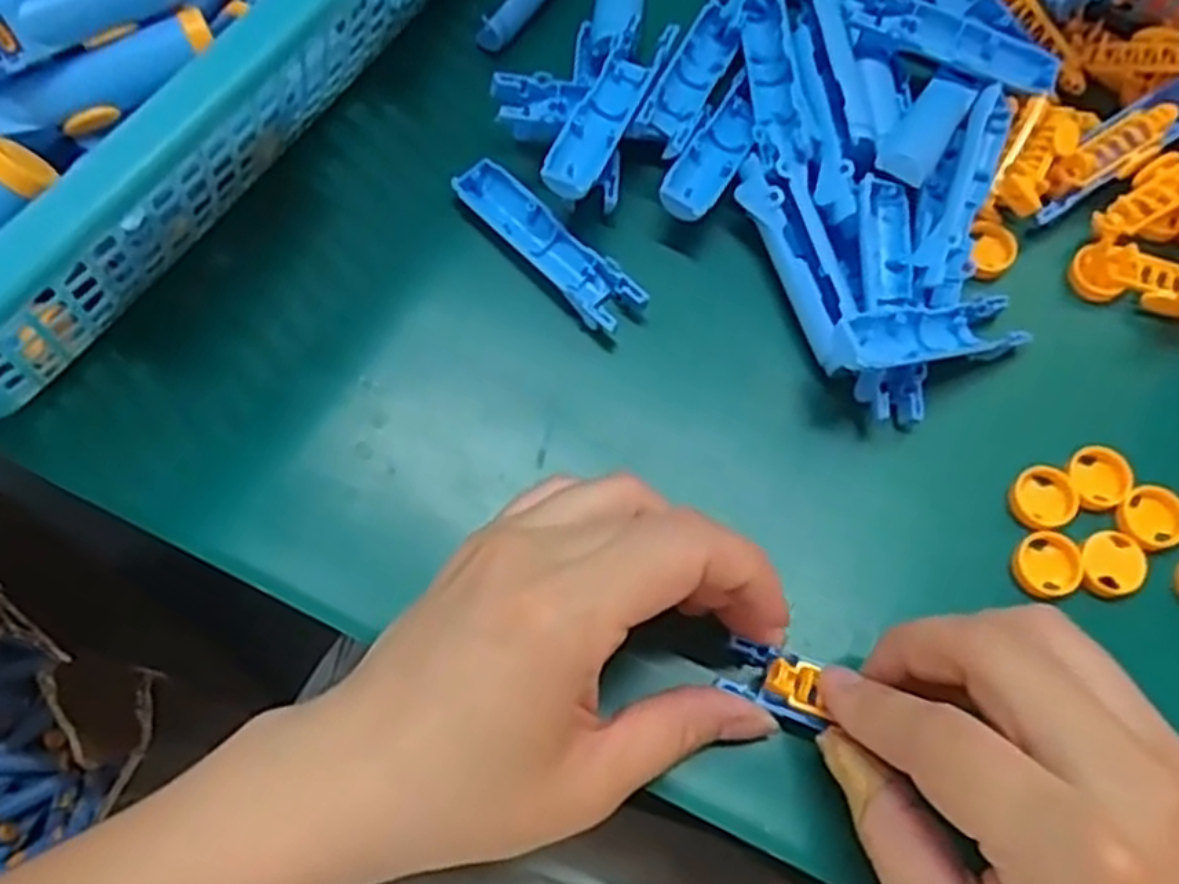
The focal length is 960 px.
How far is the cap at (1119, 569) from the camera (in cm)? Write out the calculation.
Edge pixels: (1114, 530), (1114, 599)
True size ~ 2.1 cm
Size in the image = 599 - 530 = 69 px
Depth = focal length * true size / size in the image = 960 * 2.1 / 69 = 29.2 cm
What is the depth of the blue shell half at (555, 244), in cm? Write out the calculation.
Edge pixels: (481, 160), (638, 314)
True size ~ 7.5 cm
Size in the image = sqrt((638 - 481)**2 + (314 - 160)**2) = 220 px
Depth = focal length * true size / size in the image = 960 * 7.5 / 220 = 32.7 cm
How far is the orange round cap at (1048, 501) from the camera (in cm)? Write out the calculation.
Edge pixels: (1007, 499), (1080, 499)
True size ~ 2.3 cm
Size in the image = 1080 - 1007 = 73 px
Depth = focal length * true size / size in the image = 960 * 2.3 / 73 = 30.2 cm
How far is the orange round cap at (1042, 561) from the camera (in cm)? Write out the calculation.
Edge pixels: (1010, 565), (1082, 566)
True size ~ 2.2 cm
Size in the image = sqrt((1082 - 1010)**2 + (566 - 565)**2) = 72 px
Depth = focal length * true size / size in the image = 960 * 2.2 / 72 = 29.3 cm
